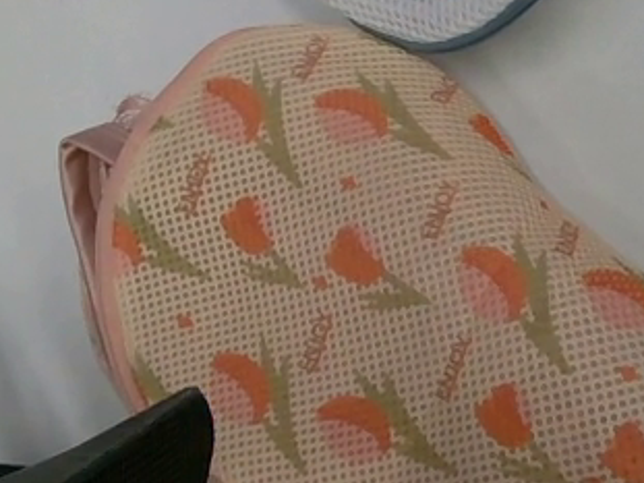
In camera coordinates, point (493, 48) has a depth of 0.343 m.
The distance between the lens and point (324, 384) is 0.286 m.
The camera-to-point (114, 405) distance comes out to 0.369 m.
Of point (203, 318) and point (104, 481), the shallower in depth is point (104, 481).
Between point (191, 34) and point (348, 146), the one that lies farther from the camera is point (191, 34).
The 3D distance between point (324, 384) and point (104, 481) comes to 0.182 m.
